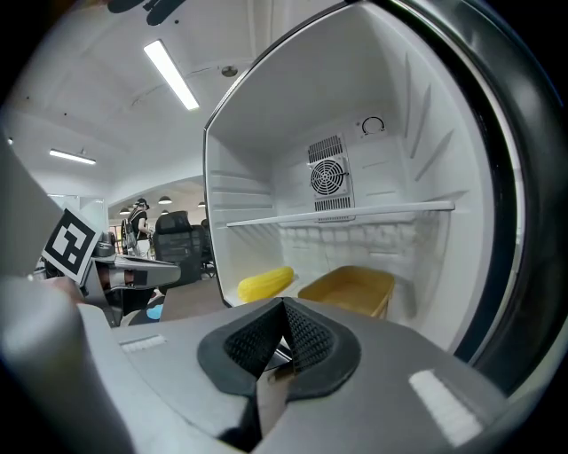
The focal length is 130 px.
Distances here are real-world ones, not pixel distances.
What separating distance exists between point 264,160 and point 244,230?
8.78 inches

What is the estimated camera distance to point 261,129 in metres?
0.277

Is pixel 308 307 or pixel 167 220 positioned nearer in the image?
pixel 308 307

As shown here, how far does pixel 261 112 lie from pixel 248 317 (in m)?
0.334

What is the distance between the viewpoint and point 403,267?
206mm

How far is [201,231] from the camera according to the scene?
104.3 centimetres

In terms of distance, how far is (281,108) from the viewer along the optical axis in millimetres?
222

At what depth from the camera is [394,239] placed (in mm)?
218

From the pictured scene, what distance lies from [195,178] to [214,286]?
9.995ft

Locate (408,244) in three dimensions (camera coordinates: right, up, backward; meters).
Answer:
(0.235, -0.031, -0.199)

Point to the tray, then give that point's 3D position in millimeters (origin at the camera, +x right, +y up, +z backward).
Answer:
[351, 290], at (139, -130, -248)

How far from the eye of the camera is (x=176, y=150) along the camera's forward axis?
205.5 centimetres

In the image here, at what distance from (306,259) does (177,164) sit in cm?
331.7

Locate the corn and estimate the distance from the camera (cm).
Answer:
(265, 285), 26.7 cm

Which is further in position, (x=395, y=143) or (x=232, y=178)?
(x=232, y=178)

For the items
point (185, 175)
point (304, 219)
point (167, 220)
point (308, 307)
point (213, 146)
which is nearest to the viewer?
point (308, 307)

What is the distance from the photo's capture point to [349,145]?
25.1 cm

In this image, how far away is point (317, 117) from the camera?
0.832 feet

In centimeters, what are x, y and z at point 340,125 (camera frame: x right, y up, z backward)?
(13.0, 23.9, -25.4)
